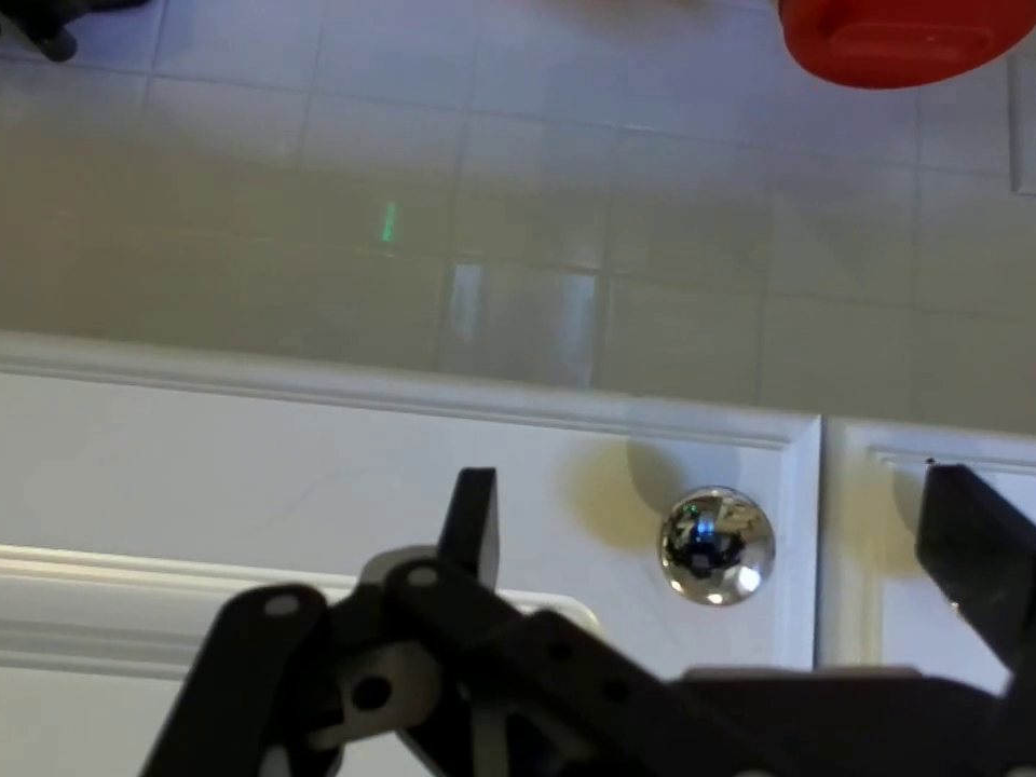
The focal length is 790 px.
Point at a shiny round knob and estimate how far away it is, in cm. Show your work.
Location: (714, 532)
Edge pixels: (717, 487), (717, 604)
Span in pixels = 604 − 487 = 117 px
True span ≈ 3.2 cm
Depth = focal length × true span ÷ span in pixels = 790 × 3.2 ÷ 117 = 21.6 cm
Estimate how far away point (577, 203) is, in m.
0.59
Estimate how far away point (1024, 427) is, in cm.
58.8
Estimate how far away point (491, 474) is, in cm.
14.9
